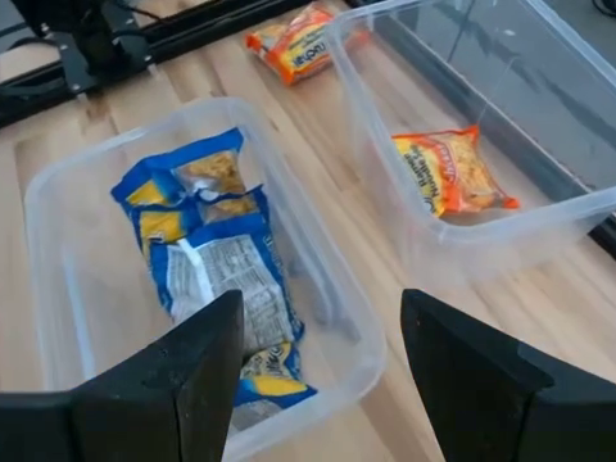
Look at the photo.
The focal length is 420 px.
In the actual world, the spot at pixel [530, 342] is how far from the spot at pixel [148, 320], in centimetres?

35.5cm.

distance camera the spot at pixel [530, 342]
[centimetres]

37.1cm.

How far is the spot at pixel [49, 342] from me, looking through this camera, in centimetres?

25.0cm.

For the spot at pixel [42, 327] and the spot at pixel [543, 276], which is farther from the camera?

The spot at pixel [543, 276].

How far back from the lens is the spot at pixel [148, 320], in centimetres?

40.6cm.

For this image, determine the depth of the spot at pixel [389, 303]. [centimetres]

39.8cm.

